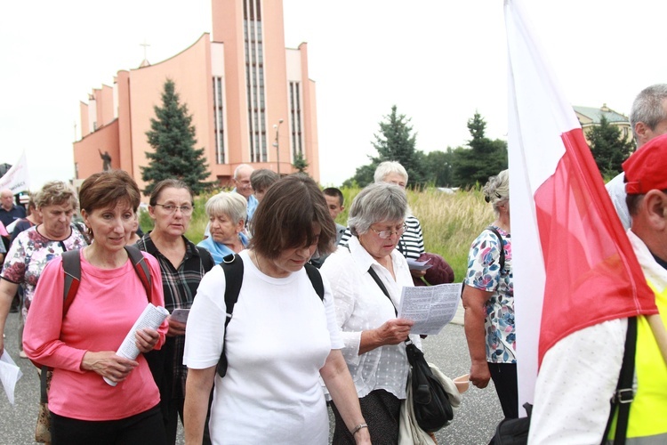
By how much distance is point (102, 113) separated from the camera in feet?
256

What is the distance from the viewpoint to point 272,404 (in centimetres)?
227

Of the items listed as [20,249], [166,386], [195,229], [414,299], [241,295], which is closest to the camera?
[241,295]

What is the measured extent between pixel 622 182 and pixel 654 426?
156 centimetres

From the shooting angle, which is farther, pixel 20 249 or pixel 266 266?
pixel 20 249

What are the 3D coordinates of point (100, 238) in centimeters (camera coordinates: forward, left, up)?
(290, 111, -8)

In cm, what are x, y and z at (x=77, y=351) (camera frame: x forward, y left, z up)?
(273, 115, -58)

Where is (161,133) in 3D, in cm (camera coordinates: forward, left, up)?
(4569, 1296, 673)

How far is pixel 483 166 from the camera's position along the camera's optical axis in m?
40.0

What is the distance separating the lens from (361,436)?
2459 mm

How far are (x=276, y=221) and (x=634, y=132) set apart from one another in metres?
1.91

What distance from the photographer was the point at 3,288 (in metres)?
3.79

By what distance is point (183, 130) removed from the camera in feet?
151

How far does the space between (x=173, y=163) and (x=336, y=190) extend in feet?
134

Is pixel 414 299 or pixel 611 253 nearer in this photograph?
pixel 611 253

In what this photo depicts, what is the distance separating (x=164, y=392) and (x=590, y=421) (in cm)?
266

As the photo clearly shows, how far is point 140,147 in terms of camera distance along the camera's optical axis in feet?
184

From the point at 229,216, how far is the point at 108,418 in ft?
6.95

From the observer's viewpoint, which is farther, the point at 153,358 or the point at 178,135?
the point at 178,135

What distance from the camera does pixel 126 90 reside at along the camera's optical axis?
2228 inches

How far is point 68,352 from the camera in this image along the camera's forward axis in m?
2.71

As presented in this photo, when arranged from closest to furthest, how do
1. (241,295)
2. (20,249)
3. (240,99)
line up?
(241,295) < (20,249) < (240,99)

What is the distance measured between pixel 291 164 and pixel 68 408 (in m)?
54.7
